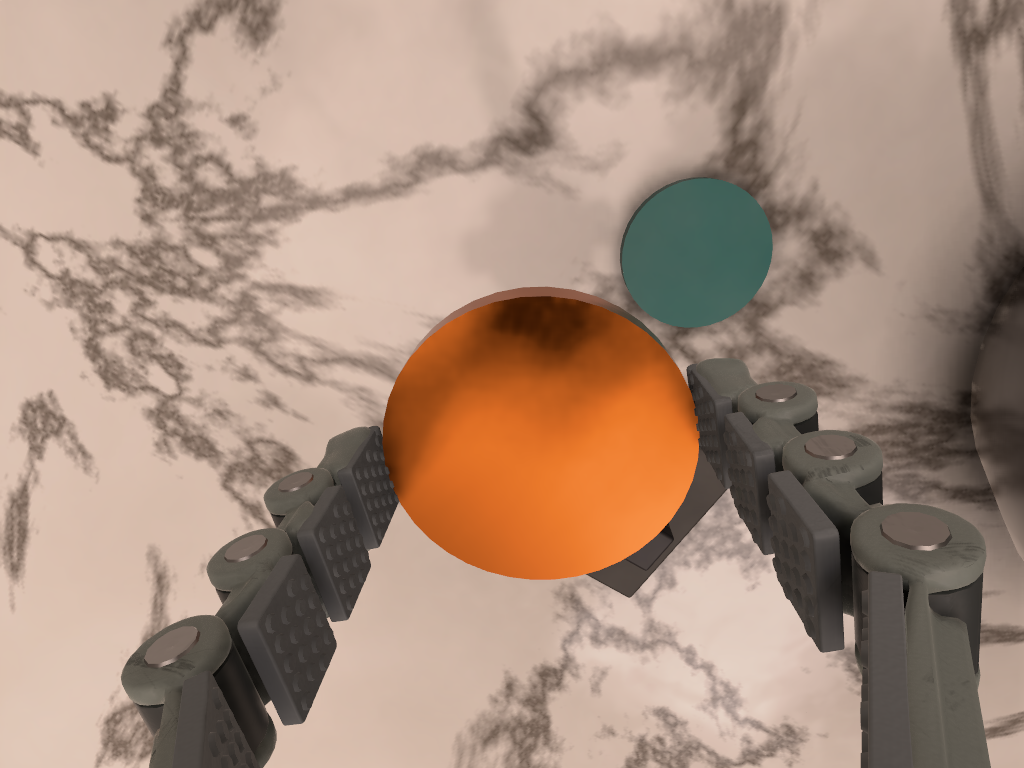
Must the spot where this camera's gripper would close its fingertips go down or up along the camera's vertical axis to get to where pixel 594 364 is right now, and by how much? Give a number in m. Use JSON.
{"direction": "up", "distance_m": 0.023}

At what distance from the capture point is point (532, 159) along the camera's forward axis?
0.281 metres

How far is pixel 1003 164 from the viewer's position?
0.274 m

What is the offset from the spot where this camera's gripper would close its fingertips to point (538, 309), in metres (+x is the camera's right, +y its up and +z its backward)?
(0.000, 0.035, 0.004)

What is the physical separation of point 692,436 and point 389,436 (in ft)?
0.249

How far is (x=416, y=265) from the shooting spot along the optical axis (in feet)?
0.985

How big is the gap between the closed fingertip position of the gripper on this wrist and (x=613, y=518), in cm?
3.2

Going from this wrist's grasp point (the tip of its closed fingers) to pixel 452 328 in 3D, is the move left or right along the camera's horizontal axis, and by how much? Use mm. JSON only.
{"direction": "left", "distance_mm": 20}

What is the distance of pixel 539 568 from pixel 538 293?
76 millimetres

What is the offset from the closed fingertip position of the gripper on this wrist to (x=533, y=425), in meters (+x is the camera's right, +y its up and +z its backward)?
(-0.001, 0.008, -0.007)

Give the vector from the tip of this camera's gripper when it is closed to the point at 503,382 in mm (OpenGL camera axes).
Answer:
(-8, 19, -3)

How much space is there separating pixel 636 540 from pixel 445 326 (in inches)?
3.01

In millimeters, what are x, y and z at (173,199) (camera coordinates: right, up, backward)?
(-159, 87, -293)

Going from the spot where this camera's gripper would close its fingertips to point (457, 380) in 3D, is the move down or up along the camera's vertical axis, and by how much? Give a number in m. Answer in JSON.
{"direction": "up", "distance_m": 0.019}

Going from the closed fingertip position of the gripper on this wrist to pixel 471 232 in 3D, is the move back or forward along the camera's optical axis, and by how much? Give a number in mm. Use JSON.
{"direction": "forward", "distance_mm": 145}

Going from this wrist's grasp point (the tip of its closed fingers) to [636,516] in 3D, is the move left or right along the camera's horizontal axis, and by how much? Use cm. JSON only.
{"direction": "right", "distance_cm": 2.7}

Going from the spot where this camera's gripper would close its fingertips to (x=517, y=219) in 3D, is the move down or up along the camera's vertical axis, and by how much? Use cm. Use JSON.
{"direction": "up", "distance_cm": 9.5}

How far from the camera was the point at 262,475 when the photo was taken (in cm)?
34.7

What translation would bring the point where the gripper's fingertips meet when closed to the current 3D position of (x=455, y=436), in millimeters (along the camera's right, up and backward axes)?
(-20, 5, -9)

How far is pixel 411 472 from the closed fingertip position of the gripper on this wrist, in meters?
0.035
